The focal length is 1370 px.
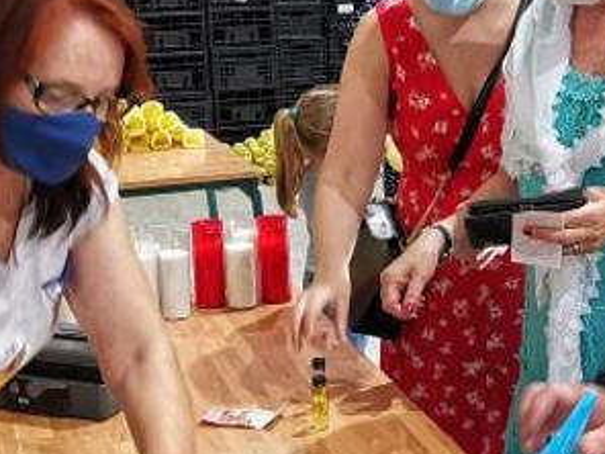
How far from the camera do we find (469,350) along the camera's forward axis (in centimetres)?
264

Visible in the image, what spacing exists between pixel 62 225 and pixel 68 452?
467 millimetres

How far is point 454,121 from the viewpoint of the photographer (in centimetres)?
260

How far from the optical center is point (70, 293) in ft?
6.59

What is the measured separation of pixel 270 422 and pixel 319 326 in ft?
0.89

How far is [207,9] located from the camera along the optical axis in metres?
8.42

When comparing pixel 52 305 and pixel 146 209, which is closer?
pixel 52 305

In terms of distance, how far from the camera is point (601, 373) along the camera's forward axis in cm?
218

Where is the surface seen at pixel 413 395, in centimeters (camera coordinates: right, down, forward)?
(22, 33, 269)

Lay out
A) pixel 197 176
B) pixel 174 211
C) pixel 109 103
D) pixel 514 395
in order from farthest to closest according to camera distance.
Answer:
pixel 174 211 > pixel 197 176 > pixel 514 395 > pixel 109 103

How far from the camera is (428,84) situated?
260cm

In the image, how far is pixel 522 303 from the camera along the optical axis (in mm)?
2616

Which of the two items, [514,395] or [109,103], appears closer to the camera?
[109,103]

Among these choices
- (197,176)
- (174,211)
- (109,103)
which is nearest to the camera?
(109,103)

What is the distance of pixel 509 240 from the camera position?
7.45ft

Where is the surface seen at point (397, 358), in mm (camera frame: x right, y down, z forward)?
(189, 261, 2704)

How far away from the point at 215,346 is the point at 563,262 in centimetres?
71

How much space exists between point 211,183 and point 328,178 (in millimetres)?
2062

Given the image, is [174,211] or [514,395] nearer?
[514,395]

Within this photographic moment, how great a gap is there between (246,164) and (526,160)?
105 inches

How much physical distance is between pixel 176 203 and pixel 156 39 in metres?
1.26

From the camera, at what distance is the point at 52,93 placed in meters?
1.75

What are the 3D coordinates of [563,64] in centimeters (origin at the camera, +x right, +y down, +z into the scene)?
(45, -28, 237)
